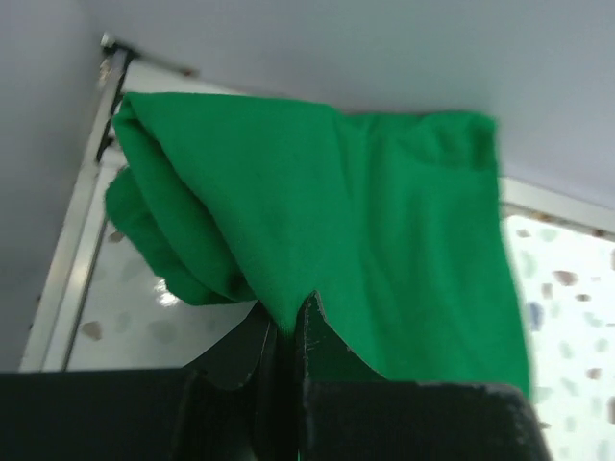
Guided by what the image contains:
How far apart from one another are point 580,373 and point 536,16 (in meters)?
0.266

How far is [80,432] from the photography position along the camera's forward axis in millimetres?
30

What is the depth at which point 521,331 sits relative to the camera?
23.4cm

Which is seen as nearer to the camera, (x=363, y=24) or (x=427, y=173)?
(x=363, y=24)

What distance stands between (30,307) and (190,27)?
0.537ft

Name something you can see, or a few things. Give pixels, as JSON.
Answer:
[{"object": "green shirt", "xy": [336, 211]}]

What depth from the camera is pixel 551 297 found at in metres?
0.288

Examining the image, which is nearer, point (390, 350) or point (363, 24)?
point (363, 24)

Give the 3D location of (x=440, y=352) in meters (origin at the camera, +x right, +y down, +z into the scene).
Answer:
(0.071, 0.067, 0.208)

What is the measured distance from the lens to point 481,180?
0.827 feet

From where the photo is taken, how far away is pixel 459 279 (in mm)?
231

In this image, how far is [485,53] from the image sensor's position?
6.82 inches

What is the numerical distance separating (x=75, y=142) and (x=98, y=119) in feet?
0.063

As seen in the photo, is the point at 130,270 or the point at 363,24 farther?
the point at 130,270

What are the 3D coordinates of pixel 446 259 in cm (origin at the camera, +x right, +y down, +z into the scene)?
(8.2, 1.6, 23.2)

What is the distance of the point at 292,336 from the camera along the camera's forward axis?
0.095m

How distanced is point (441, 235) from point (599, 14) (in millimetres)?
129

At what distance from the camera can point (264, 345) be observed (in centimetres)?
8.8
